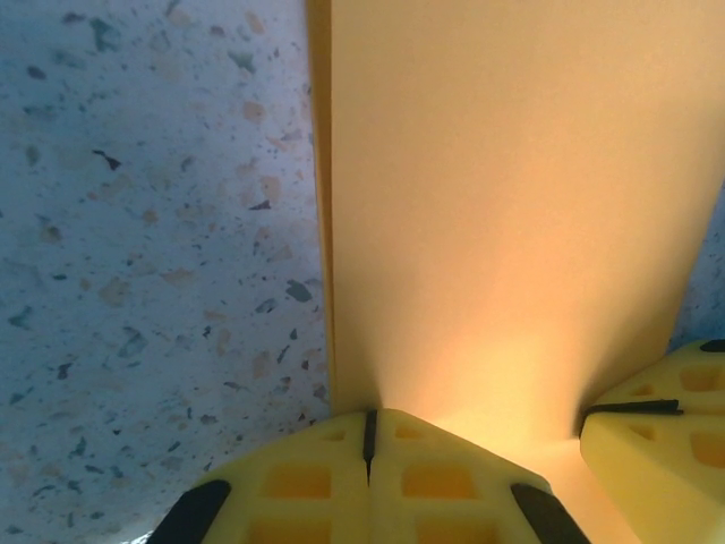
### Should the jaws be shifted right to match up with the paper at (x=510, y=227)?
yep

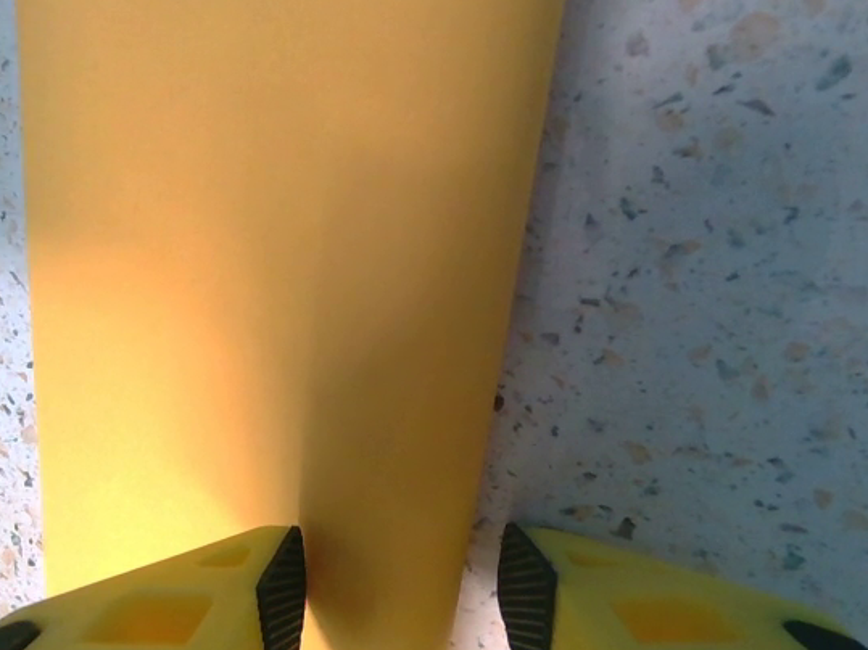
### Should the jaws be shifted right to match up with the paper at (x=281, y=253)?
nope

